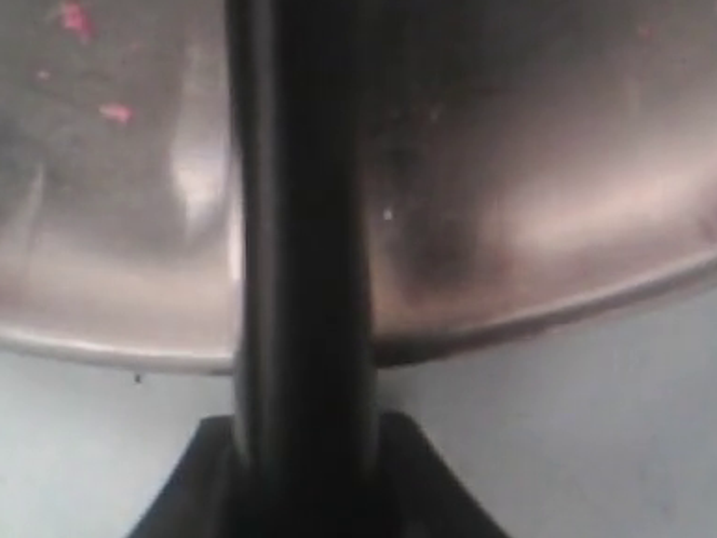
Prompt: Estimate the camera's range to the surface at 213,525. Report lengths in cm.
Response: approximately 9.0 cm

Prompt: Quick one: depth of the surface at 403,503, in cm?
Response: approximately 9.5 cm

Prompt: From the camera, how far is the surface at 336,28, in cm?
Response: approximately 10.4 cm

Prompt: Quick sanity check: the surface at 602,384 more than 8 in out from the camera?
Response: no

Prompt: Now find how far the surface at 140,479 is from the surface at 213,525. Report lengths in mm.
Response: approximately 40 mm

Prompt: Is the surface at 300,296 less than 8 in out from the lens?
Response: yes

